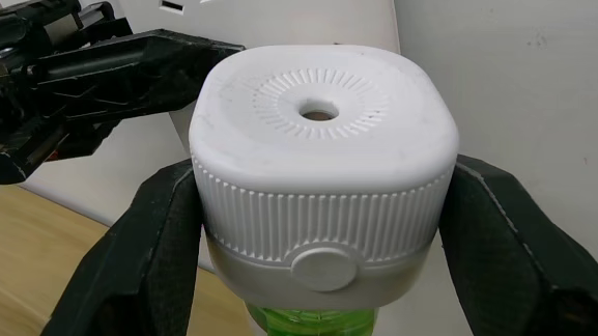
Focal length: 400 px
Q1. check: width of the white cap at pixel x=321, y=210 < 0.031 m? True or false?
A1. false

